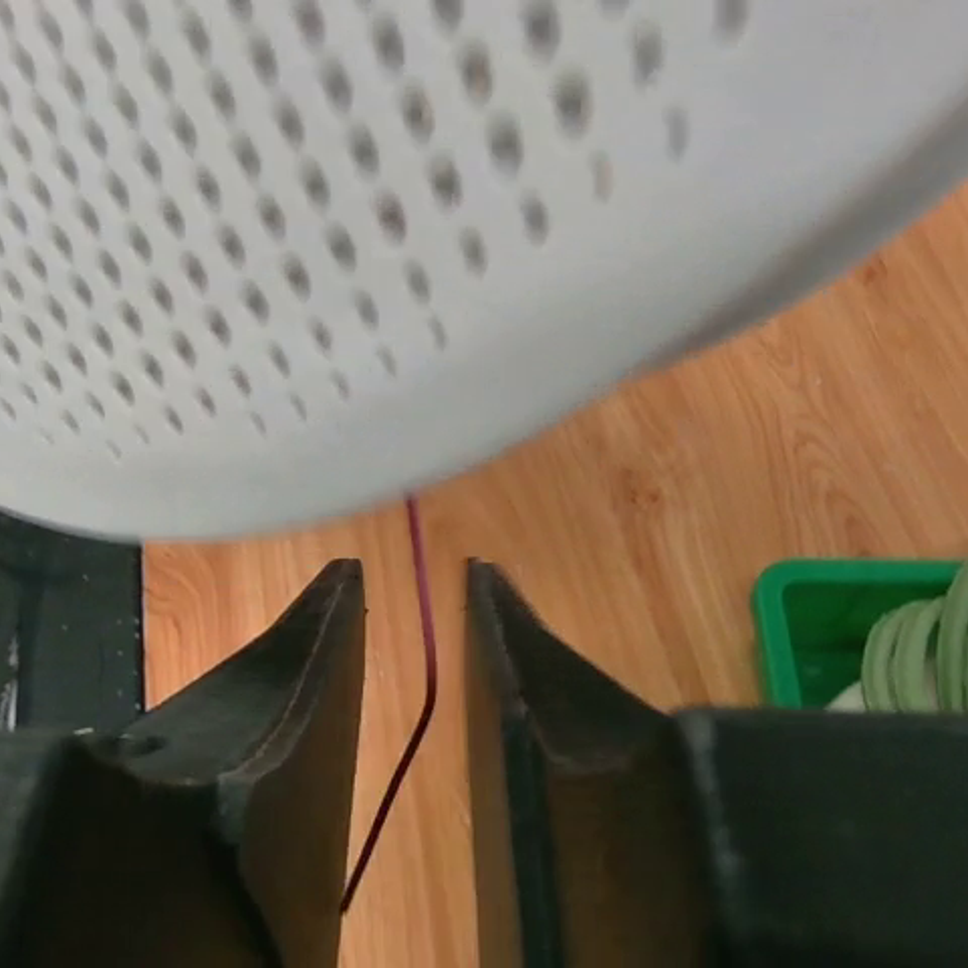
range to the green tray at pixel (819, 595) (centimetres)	38.3
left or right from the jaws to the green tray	right
